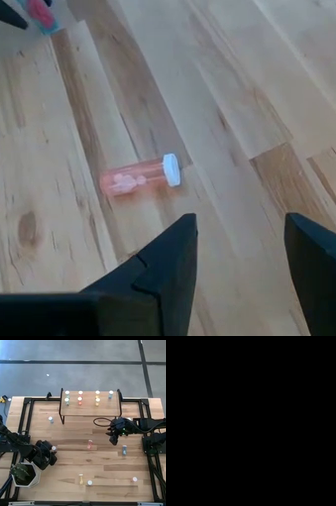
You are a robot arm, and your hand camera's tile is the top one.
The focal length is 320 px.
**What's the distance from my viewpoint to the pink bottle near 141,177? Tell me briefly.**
It's 28.5 cm away.

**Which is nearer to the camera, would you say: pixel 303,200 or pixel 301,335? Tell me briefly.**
Pixel 301,335 is nearer the lens.

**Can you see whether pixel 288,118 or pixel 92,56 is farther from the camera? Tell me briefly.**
That's pixel 92,56.

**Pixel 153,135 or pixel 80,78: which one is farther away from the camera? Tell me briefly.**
Pixel 80,78 lies farther out.

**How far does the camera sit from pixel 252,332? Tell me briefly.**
Approximately 21.8 cm.

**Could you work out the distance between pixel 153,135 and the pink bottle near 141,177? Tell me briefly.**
4.5 cm

